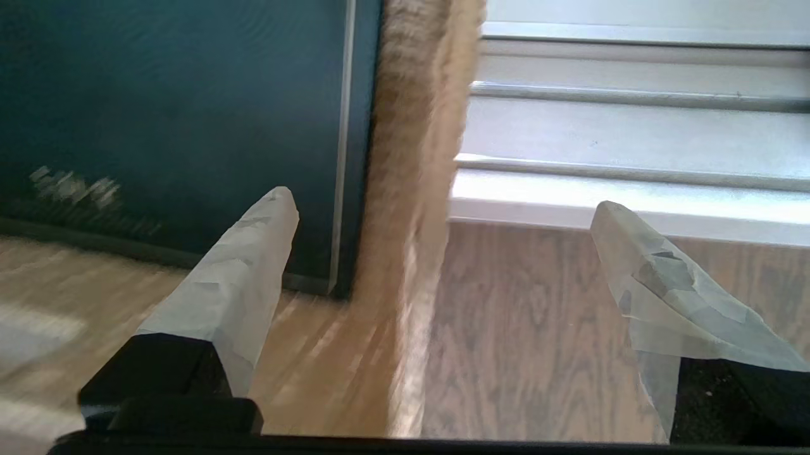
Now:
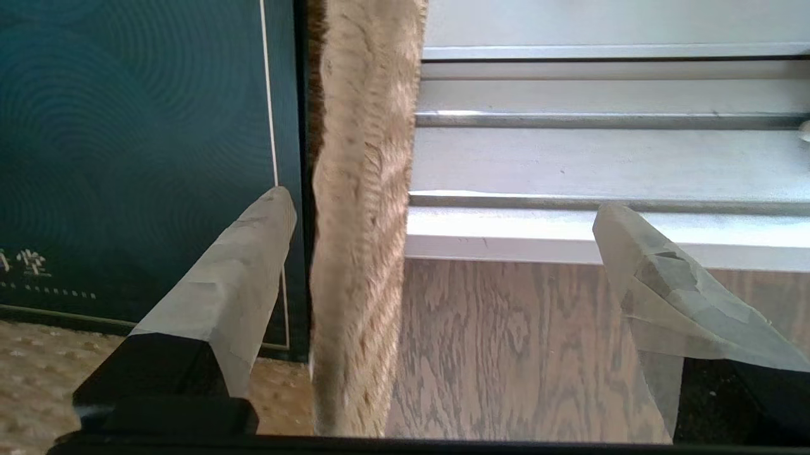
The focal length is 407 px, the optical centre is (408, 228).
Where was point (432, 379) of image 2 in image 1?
[454, 346]
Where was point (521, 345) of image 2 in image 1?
[540, 317]
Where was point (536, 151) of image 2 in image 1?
[573, 123]
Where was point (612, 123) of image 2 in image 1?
[643, 100]
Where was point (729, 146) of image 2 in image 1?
[748, 127]
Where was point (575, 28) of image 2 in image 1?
[615, 13]
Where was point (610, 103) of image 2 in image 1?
[643, 82]
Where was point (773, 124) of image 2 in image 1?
[789, 107]
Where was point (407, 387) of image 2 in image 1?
[430, 353]
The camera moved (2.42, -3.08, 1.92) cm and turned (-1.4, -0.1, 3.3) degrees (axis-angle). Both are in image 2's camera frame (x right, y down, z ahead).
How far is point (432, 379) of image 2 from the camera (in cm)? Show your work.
Match in image 1: (454, 346)
Lens distortion: small
Without the rotation = (454, 346) rotated by (1.4, 0.1, -3.3) degrees = (461, 332)
Parallax in y = 332 - 379 = -47 px
Pixels from centre = 332 - 228 = 104 px
Depth = (focal length * move down - pixels from centre * move ahead) / parallax = (407 * (-3.08) - 104 * 1.92) / (-47) = (-1253.56 - 199.68) / (-47) = -1453.24 / (-47) = 30.9 cm
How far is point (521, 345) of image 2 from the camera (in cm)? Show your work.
Match in image 1: (540, 317)
Lens distortion: small
Without the rotation = (540, 317) rotated by (1.4, 0.1, -3.3) degrees = (545, 299)
Parallax in y = 299 - 345 = -46 px
Pixels from centre = 299 - 228 = 71 px
Depth = (focal length * move down - pixels from centre * move ahead) / parallax = (407 * (-3.08) - 71 * 1.92) / (-46) = (-1253.56 - 136.32) / (-46) = -1389.88 / (-46) = 30.2 cm
